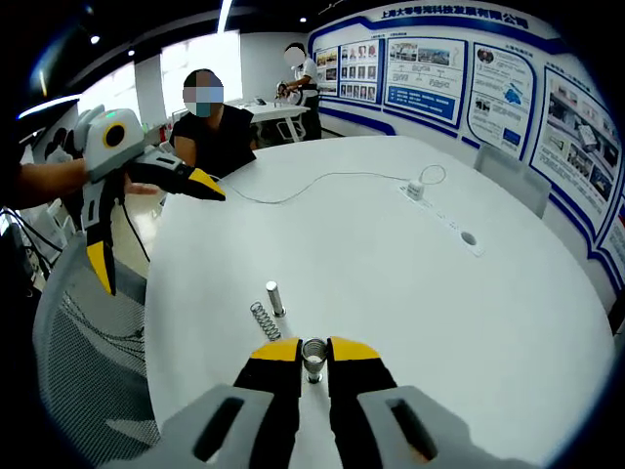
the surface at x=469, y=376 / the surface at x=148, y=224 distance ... 2524 millimetres
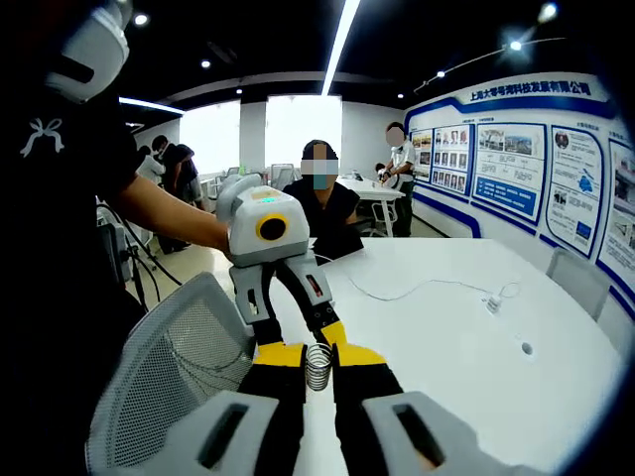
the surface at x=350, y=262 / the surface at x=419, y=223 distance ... 3646 millimetres
